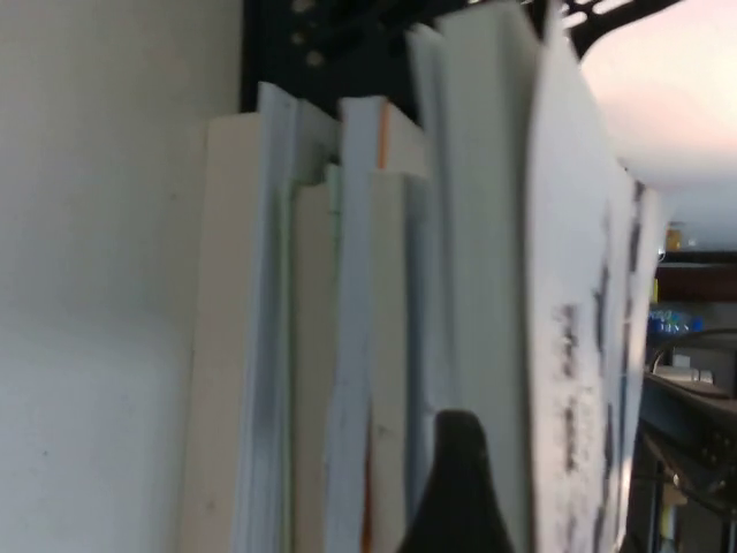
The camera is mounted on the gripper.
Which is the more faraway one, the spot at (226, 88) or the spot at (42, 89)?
The spot at (226, 88)
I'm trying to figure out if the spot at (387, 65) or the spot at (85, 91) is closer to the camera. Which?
The spot at (85, 91)
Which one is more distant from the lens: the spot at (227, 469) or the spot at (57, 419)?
The spot at (227, 469)
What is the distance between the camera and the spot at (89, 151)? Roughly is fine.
23cm
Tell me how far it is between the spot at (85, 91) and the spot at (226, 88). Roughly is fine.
7cm
